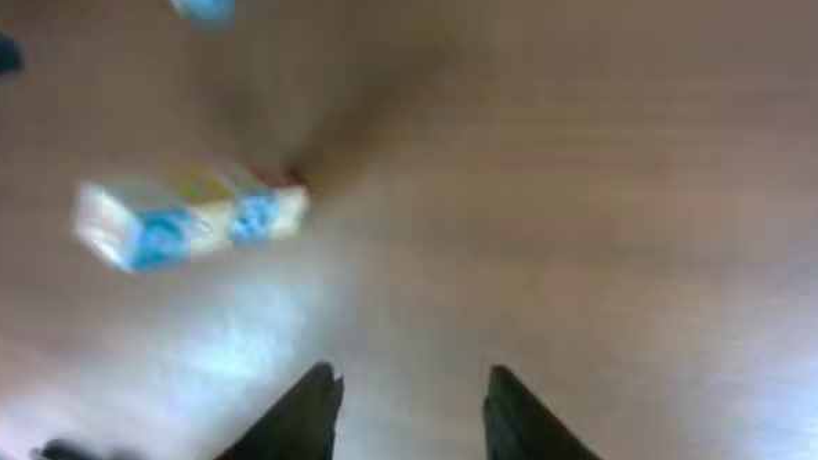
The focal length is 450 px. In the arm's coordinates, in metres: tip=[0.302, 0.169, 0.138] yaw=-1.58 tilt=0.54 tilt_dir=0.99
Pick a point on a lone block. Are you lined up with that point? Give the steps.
Lone block: pixel (191, 221)
Spot straight below the gripper: (538, 256)
Offset right in the image ≈ -0.136 m
Offset up in the image ≈ 0.019 m
Image right, in the arm's axes = (cos(yaw), sin(yaw)) = (cos(-1.58), sin(-1.58)) = (-0.009, -1.000)
Image up, in the arm's axes = (-sin(yaw), cos(yaw)) = (1.000, -0.009)
Move = offset right × image right + offset up × image up = -0.136 × (-0.009, -1.000) + 0.019 × (1.000, -0.009) = (0.020, 0.136) m
Target = tip + move = (0.302, 0.169) + (0.020, 0.136) = (0.322, 0.305) m
Length of the move = √(0.020² + 0.136²) = 0.137 m
Lined up (within 0.02 m)? 0.137 ≥ 0.02, so no
